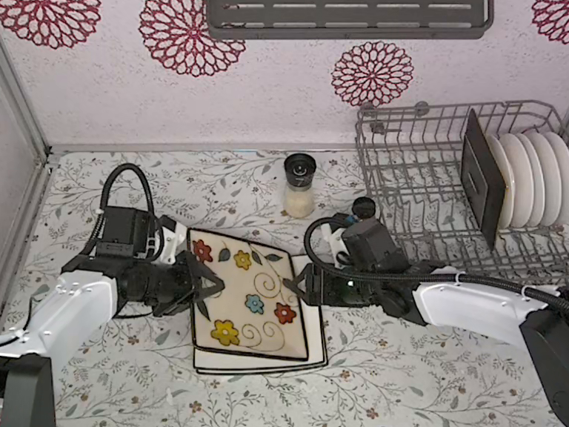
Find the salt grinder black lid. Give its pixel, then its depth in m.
(301, 168), 1.042 m
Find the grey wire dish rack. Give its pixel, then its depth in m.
(410, 151), 1.234 m
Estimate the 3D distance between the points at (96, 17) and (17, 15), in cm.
14.5
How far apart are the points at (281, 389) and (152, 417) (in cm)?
20.6
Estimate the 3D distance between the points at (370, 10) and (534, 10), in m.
0.328
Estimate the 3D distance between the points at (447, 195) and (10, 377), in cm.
91.9
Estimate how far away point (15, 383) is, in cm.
44.9
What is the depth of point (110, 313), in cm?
63.6
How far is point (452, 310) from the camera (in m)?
0.637
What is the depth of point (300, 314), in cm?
93.2
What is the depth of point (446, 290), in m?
0.642
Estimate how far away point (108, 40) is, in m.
1.073
